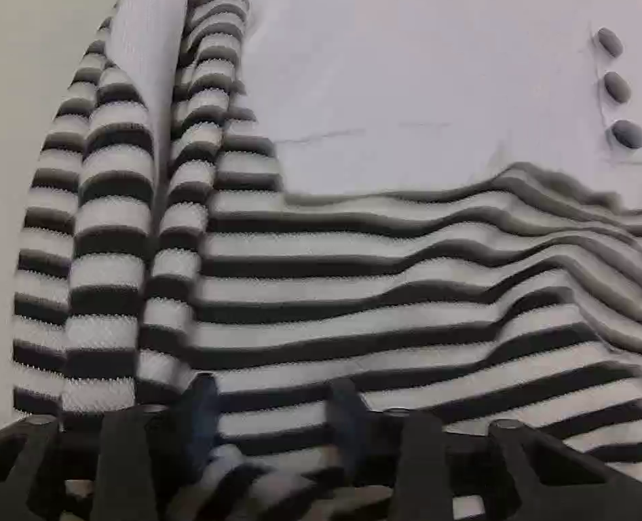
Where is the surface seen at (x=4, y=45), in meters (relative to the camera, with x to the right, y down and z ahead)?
(-0.132, -0.093, 0.170)

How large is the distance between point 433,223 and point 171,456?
0.352ft

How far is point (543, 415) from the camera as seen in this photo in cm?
12.4

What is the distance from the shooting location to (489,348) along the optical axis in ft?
0.45

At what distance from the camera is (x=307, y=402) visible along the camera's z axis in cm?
12.7

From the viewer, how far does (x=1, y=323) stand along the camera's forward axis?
0.458ft

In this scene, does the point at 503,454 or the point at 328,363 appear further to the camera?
the point at 328,363

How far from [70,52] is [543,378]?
206 millimetres

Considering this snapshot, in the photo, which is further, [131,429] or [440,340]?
[440,340]

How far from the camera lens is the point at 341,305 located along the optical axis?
14.1 centimetres

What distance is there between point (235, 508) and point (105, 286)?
62 millimetres

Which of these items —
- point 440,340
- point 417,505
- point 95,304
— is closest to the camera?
point 417,505

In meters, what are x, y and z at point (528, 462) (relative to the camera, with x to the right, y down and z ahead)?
(0.040, 0.038, 0.084)

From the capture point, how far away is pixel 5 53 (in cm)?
16.9

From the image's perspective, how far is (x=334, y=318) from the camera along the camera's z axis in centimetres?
13.9

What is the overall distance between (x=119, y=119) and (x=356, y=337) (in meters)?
0.09

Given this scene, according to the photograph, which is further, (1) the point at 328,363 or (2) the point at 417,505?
(1) the point at 328,363

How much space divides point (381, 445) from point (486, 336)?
0.06m

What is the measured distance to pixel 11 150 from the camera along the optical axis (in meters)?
0.16

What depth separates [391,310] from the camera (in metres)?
0.14

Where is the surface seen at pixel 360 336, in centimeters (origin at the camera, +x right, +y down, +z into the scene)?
(1.1, 2.1, 13.7)

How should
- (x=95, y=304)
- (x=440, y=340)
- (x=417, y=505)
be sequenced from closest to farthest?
(x=417, y=505) < (x=95, y=304) < (x=440, y=340)

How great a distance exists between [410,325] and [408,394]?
0.02 metres
